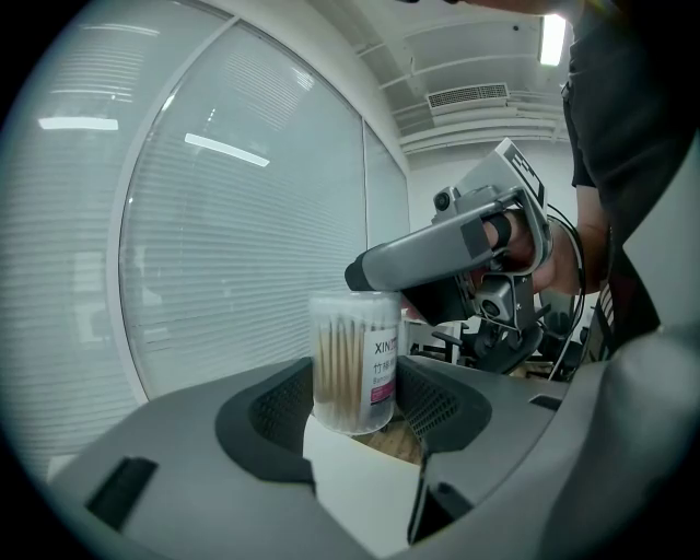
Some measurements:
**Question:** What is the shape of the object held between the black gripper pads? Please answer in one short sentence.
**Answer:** The object is cylindrical.

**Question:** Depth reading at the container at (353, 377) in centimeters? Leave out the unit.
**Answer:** 7.5

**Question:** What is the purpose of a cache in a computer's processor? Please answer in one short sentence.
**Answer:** A processor cache stores frequently used data close to the processor so that it can be accessed more quickly than from main memory.

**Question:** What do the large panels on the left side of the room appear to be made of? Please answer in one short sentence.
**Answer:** The panels appear to be made of glass.

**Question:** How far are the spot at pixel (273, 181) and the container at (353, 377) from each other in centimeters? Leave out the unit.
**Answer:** 61.6

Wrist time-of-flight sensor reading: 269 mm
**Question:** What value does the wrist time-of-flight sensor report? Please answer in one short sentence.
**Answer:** The wrist time-of-flight sensor reports 269 mm.

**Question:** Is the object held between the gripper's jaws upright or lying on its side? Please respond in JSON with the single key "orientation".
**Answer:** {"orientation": "upright"}

